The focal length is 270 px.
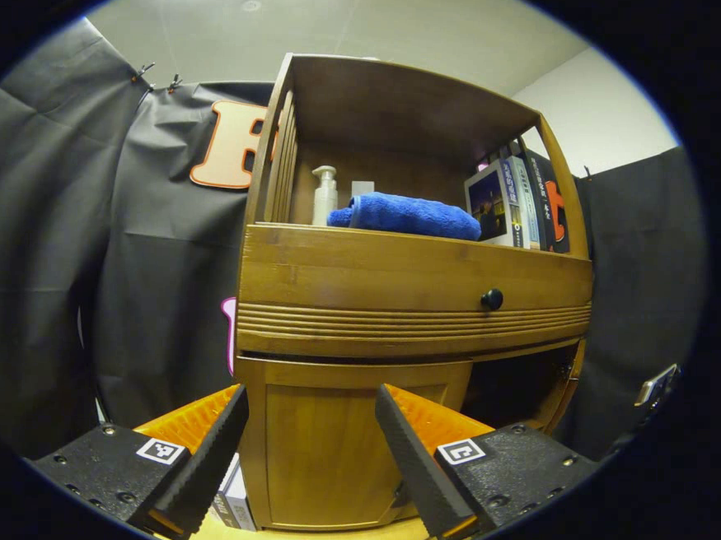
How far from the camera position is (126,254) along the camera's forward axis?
381 mm

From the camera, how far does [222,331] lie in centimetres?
52.4

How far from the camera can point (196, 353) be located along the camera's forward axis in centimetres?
49.1

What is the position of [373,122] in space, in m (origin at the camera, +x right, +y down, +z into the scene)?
(0.047, -0.401, 0.544)

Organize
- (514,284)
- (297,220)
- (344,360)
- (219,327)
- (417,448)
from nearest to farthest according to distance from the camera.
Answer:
(417,448) < (344,360) < (514,284) < (219,327) < (297,220)

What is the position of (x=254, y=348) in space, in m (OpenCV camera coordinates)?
(-0.100, 0.088, 0.230)

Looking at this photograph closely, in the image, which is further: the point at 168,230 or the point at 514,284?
the point at 168,230

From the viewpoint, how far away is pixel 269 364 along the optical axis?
23.4 cm

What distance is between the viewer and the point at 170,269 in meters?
0.45

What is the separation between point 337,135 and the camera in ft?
2.02

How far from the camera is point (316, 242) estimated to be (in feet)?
0.83

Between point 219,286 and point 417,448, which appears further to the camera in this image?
point 219,286

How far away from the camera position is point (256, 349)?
0.756 ft

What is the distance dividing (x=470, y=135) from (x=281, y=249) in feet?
1.95

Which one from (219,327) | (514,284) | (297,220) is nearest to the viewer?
(514,284)

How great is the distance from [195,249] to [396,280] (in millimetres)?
457

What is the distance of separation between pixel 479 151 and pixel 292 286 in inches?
26.08

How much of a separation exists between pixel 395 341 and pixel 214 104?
0.83 metres

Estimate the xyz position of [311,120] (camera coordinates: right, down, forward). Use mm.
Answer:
(-103, -419, 545)

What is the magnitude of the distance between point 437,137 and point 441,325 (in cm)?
56.1

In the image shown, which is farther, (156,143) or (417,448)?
(156,143)

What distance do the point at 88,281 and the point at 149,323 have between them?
0.17m

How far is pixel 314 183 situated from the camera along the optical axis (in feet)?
2.13
